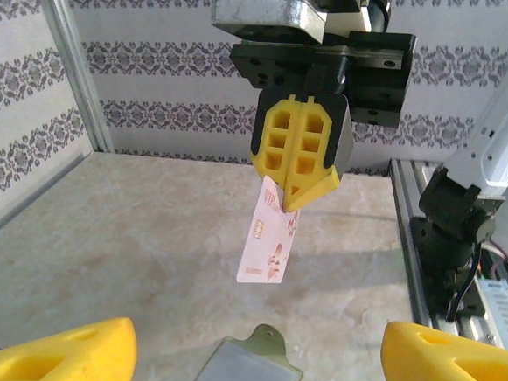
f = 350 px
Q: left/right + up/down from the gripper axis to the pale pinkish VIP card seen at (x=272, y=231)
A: right by 8 millimeters, down by 23 millimeters
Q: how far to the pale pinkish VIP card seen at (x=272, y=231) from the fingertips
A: approximately 105 millimeters
